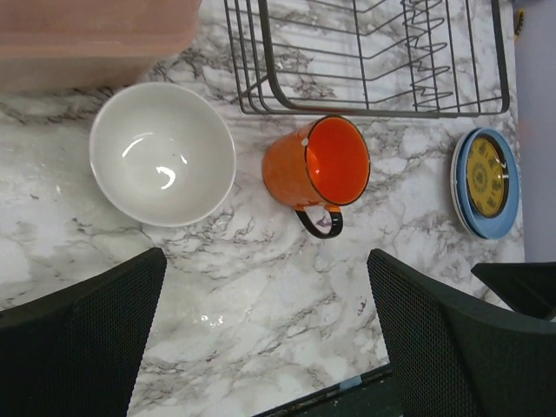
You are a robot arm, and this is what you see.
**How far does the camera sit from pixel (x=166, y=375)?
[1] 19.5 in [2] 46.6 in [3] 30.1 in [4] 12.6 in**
4

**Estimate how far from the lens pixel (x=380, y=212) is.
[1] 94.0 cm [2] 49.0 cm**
2

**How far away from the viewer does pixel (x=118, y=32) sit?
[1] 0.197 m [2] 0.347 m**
1

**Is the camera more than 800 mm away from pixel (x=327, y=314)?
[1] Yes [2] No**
2

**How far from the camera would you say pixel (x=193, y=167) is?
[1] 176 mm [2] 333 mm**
2

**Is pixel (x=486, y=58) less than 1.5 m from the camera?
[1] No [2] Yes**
2

